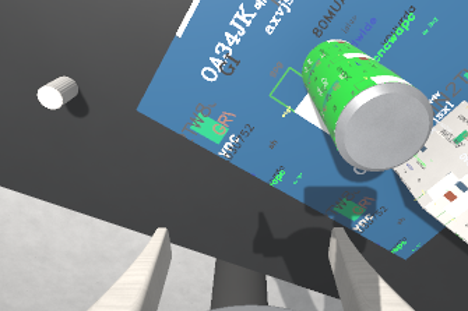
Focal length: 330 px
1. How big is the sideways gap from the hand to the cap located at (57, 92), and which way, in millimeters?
Lining my fingers up with the cap located at (57, 92) takes a sideways move of 157 millimeters to the left.
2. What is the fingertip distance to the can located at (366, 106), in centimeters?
The can located at (366, 106) lies roughly 9.0 centimeters from the fingertips.
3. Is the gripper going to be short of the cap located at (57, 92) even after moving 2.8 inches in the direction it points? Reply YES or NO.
YES
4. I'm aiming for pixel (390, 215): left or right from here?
To bring the tool in line with pixel (390, 215), nudge it right.
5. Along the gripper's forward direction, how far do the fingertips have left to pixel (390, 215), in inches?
Looking down the gripper's axis, the fingertips are behind pixel (390, 215) by 7.3 inches.
